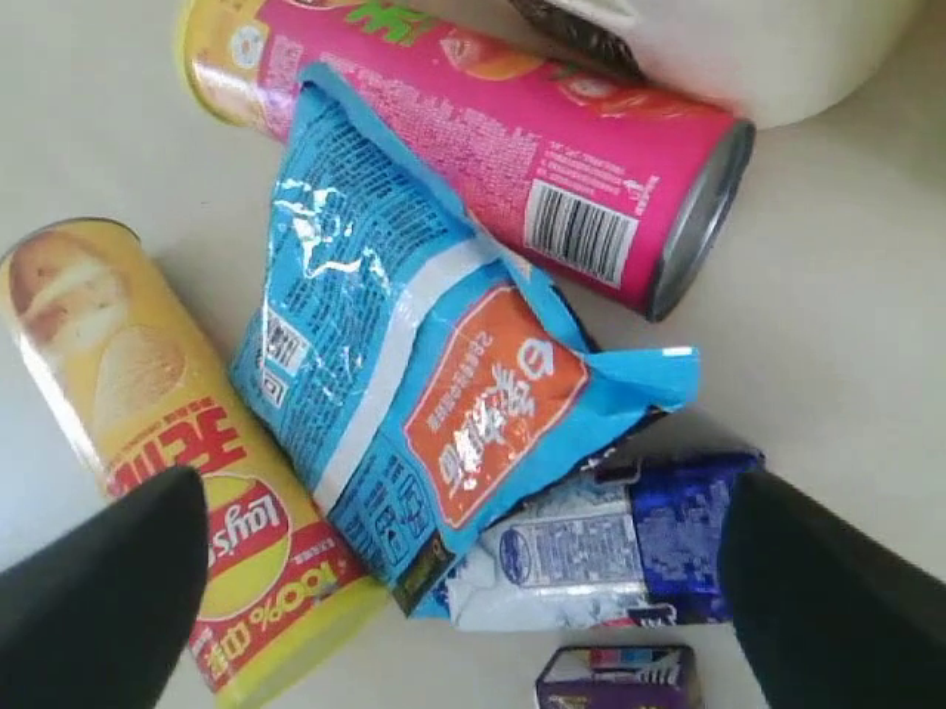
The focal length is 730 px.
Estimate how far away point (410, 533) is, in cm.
24.9
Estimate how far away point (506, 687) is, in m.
0.278
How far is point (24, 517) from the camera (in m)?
0.400
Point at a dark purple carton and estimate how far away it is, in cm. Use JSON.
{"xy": [655, 675], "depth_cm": 23.4}
